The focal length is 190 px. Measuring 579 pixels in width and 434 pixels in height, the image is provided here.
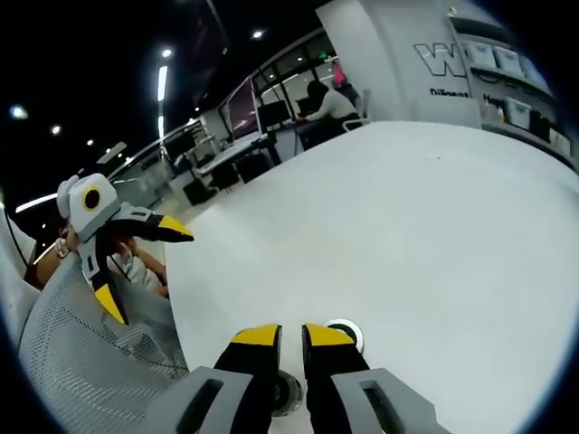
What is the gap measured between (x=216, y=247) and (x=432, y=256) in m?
0.331

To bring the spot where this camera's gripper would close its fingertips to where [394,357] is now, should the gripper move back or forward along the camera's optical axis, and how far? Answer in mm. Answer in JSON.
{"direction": "back", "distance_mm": 18}

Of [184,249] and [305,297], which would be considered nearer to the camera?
[305,297]

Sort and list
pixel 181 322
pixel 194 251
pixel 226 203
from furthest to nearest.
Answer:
pixel 226 203
pixel 194 251
pixel 181 322

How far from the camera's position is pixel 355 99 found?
1835 millimetres

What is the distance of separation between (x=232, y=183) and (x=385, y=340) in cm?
349.8

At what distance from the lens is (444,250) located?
16.1cm

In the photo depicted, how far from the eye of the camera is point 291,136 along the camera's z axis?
77.12 inches

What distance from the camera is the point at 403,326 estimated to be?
124 millimetres

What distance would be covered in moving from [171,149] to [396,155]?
384.0 cm

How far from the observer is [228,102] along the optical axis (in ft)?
2.433

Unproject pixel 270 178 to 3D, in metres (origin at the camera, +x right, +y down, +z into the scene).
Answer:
(-0.062, -0.151, 0.543)

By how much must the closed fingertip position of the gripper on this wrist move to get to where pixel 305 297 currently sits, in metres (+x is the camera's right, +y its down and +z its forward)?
(0.009, 0.006, 0.061)

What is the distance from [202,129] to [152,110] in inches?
66.08

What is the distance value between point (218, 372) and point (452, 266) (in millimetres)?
213

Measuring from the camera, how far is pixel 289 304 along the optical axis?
186 millimetres

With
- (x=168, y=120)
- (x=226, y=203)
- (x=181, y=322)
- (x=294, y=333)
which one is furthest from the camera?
(x=168, y=120)

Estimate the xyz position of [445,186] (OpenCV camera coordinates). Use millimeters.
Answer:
(263, -75, 245)

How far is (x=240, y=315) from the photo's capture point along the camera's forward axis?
19.2 centimetres

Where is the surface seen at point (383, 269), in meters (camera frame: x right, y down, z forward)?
(0.094, 0.041, 0.179)

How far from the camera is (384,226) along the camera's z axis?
0.229 m

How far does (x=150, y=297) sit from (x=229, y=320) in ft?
0.525

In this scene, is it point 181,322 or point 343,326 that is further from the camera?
point 181,322

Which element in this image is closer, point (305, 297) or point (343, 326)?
point (343, 326)

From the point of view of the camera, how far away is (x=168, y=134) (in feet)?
12.795

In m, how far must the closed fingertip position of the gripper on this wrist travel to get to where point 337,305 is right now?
0.057

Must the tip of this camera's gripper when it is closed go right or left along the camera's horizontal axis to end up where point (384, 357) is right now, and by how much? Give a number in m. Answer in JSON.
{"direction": "right", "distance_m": 0.066}
